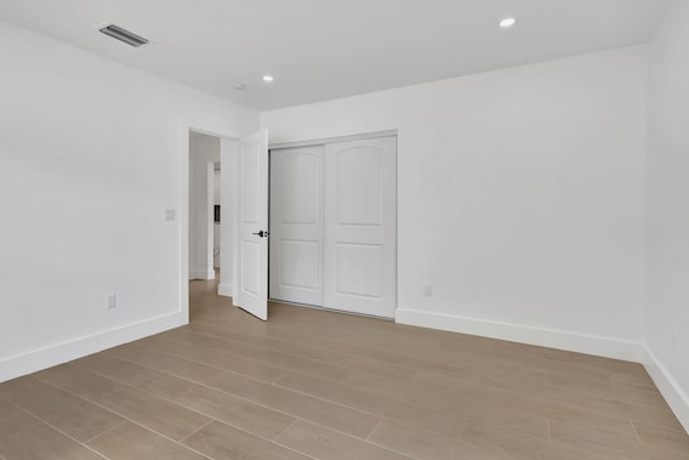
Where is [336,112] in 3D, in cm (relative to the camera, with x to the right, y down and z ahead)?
(-10, -140, 421)

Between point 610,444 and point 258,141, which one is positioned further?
point 258,141

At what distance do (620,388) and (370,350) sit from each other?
69.0 inches

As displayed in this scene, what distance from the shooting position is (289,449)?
1.79m

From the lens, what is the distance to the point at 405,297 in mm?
3891

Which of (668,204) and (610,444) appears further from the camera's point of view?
(668,204)

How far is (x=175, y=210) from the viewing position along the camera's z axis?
363 cm

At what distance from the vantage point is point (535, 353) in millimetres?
3101

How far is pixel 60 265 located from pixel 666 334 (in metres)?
4.36

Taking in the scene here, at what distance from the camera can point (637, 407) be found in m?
2.27

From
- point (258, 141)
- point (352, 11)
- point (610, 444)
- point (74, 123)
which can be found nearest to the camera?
point (610, 444)

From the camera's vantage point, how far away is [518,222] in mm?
3350

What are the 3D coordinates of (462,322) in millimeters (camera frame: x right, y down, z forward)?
(1160, 904, 3594)

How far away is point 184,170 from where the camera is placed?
367 centimetres

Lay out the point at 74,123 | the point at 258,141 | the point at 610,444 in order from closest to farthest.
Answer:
the point at 610,444 < the point at 74,123 < the point at 258,141

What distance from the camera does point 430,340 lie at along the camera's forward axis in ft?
11.2

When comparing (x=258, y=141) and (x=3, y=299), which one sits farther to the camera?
(x=258, y=141)

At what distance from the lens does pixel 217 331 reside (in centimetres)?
354

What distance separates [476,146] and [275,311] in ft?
9.50

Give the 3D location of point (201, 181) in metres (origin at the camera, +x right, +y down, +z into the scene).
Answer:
(-2.62, -0.90, 6.47)

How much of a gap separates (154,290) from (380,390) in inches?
94.1

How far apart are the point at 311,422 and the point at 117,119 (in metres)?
2.95

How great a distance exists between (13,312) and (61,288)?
32cm
